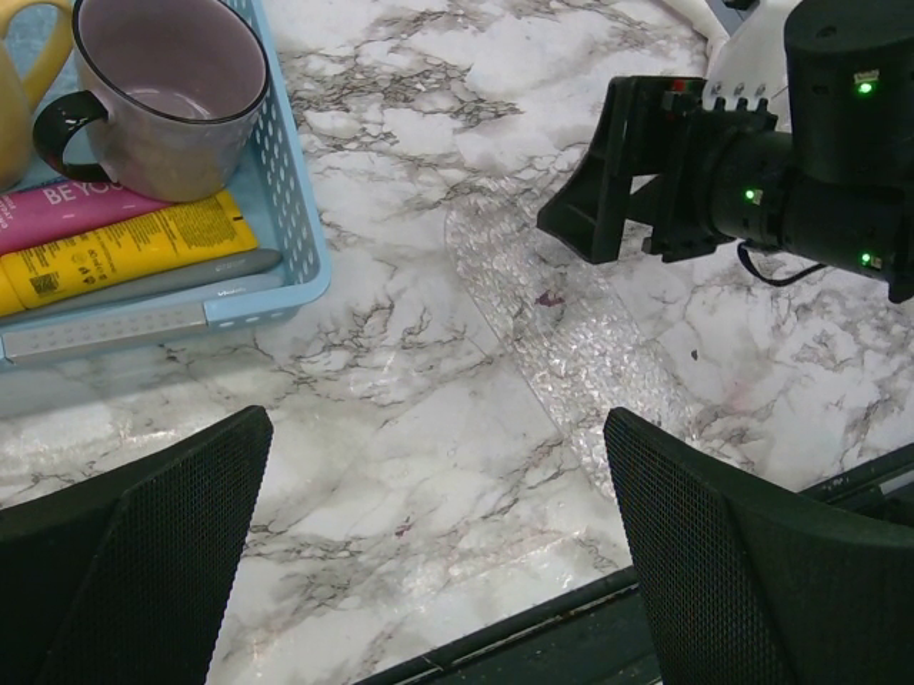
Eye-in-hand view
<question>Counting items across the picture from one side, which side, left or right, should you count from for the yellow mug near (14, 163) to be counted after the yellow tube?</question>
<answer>right</answer>
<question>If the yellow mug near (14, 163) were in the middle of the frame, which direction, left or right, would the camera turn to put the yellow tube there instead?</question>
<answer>right</answer>
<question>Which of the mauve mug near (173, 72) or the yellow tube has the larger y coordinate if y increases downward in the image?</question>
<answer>the yellow tube</answer>
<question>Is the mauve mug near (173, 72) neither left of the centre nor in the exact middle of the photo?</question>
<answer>no</answer>
